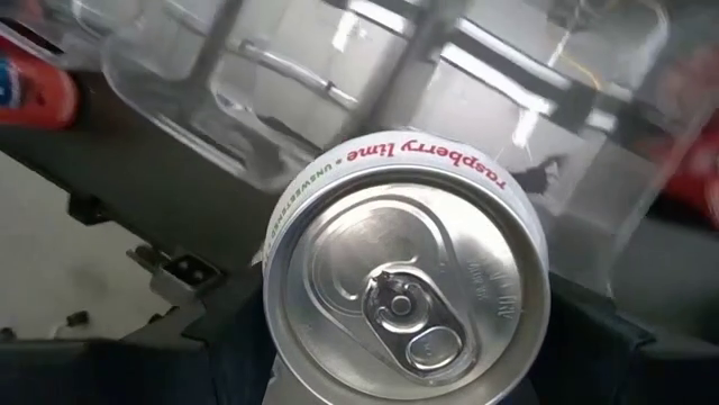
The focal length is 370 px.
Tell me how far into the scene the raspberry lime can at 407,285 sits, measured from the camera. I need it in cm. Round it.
roughly 7 cm
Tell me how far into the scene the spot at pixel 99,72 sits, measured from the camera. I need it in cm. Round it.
roughly 37 cm
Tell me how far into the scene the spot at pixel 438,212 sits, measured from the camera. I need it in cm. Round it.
roughly 7 cm
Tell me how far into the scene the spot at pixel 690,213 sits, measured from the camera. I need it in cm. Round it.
roughly 29 cm
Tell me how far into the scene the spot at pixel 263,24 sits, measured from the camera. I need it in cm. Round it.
roughly 33 cm
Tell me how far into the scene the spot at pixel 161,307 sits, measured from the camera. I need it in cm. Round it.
roughly 137 cm
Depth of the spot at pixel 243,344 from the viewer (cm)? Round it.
roughly 7 cm
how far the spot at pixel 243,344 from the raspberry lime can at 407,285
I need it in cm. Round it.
roughly 4 cm
